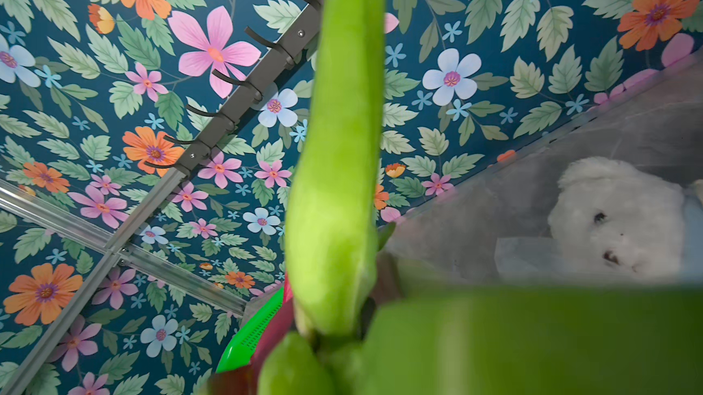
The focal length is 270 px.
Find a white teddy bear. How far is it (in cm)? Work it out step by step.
Location: (627, 223)
Edges: (624, 278), (636, 169)
Size in pixels = sqrt((636 - 624)^2 + (278 - 169)^2) = 110 px
Physical size ≈ 9.8 cm
Distance = focal length * physical size / size in pixels = 270 * 9.8 / 110 = 24.1 cm
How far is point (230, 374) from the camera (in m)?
0.08
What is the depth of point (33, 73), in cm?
44.6
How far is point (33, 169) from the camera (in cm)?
57.4
